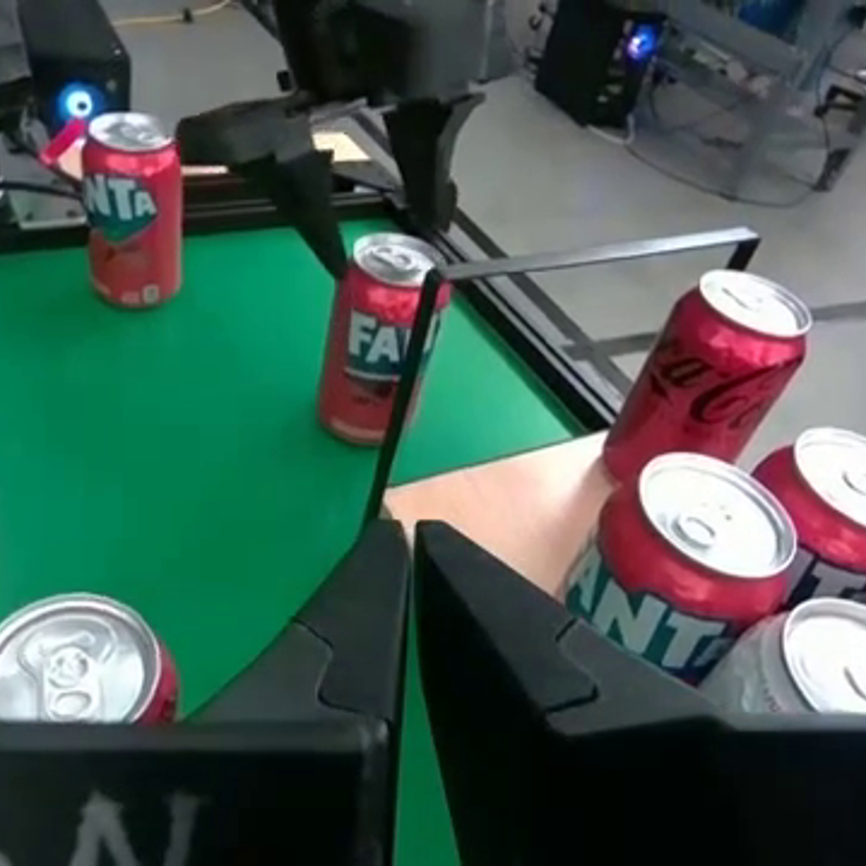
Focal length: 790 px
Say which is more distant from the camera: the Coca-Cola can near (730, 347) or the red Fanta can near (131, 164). The red Fanta can lies farther out.
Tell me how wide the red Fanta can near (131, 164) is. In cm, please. Roughly 6.1 centimeters.
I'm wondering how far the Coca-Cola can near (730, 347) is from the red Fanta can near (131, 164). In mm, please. approx 365 millimeters
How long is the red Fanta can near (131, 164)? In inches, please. Around 5.0 inches, longest side.
